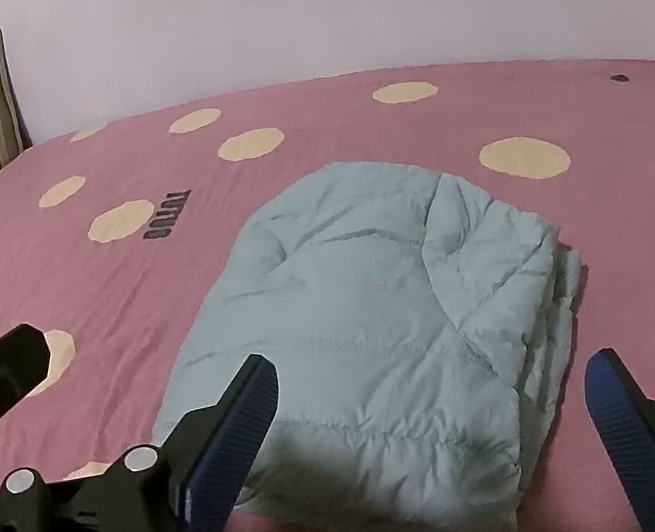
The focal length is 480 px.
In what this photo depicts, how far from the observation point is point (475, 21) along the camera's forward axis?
74.8 cm

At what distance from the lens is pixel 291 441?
0.221 meters

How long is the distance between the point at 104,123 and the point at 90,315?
76.9cm

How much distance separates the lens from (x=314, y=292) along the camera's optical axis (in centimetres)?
29.7

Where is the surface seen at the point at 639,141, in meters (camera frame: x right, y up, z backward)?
(0.392, 0.157, -0.479)

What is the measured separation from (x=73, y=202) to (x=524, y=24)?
867 millimetres

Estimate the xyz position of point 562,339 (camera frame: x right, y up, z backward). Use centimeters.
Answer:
(16.1, -5.4, -29.3)

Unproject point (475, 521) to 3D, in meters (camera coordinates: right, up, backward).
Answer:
(0.065, -0.128, -0.196)

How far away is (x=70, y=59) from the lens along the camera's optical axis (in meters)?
0.951

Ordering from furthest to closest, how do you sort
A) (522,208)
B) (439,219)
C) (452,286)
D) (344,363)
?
(522,208) → (439,219) → (452,286) → (344,363)

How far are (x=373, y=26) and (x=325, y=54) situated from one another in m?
0.110

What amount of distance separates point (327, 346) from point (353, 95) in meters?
0.619

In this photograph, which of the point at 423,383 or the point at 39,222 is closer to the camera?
the point at 423,383

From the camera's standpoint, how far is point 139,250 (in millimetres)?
532

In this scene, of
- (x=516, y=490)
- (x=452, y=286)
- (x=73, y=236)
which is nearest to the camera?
(x=516, y=490)

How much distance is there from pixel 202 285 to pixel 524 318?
0.306 meters

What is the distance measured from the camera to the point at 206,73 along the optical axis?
926mm

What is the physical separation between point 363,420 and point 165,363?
0.221 meters

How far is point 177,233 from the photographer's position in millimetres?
542

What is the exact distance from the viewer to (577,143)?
51.0cm

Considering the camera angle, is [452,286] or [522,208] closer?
[452,286]

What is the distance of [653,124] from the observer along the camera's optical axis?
50.5cm

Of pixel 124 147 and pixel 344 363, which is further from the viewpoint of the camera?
pixel 124 147
